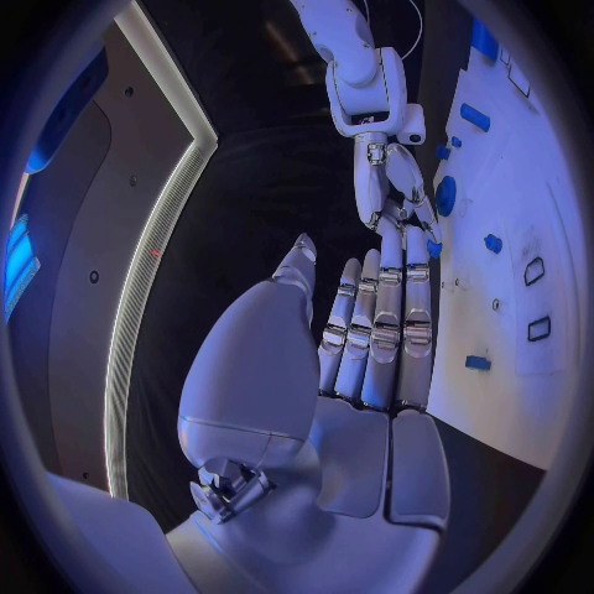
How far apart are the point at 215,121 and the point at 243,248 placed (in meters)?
1.24

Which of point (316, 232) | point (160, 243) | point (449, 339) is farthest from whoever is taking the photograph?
point (160, 243)

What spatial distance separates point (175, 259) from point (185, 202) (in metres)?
0.43

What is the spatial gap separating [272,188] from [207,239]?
0.48 m

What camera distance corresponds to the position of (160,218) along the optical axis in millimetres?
962

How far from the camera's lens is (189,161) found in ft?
3.52

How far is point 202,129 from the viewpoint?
1.08m

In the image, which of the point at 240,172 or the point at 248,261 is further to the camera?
the point at 240,172

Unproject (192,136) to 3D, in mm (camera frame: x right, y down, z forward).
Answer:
(-927, -1122, 1033)

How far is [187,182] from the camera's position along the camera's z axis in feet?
3.61

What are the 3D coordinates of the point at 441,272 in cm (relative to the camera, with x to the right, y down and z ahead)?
(24.0, -3.5, 22.8)

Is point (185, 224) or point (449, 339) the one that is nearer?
point (449, 339)

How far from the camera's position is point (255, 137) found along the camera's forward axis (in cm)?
110.4

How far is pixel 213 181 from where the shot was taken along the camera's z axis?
1101 mm

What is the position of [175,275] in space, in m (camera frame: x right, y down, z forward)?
(-0.837, -0.126, 0.957)

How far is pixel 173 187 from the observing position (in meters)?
1.01

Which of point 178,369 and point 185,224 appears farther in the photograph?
point 185,224

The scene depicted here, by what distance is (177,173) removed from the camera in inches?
39.63

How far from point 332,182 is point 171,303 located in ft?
3.70

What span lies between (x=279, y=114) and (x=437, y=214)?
1.34 m

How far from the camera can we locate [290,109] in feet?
3.19

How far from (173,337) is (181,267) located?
0.37 m

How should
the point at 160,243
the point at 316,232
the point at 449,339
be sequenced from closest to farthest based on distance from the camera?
1. the point at 449,339
2. the point at 316,232
3. the point at 160,243
